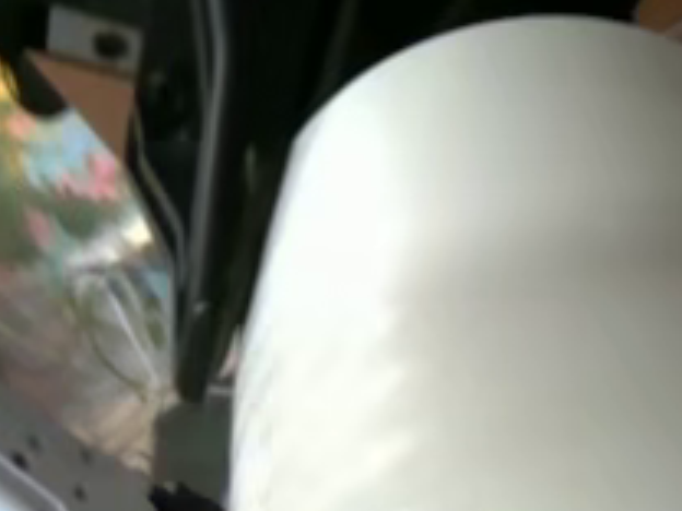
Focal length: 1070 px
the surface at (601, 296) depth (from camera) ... 8 centimeters
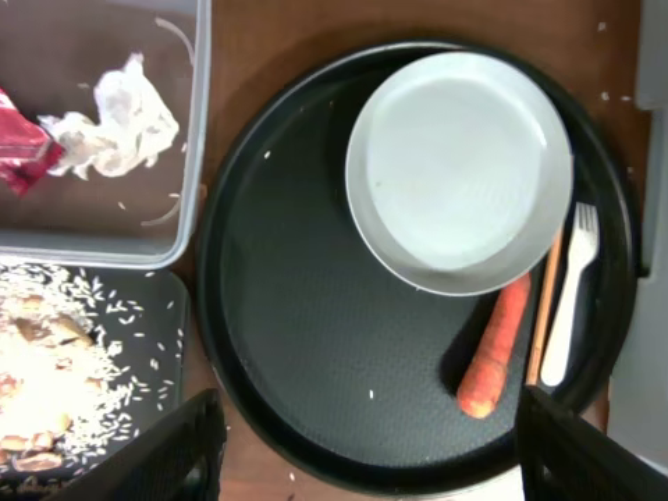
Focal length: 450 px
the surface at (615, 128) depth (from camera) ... 38 centimeters
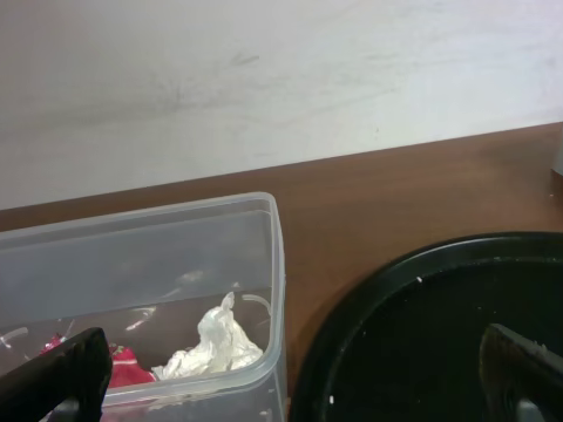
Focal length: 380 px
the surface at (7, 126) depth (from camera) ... 60 centimeters
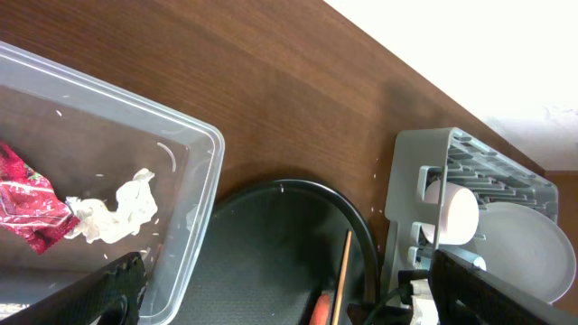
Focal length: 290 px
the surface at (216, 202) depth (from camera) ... 37 centimeters
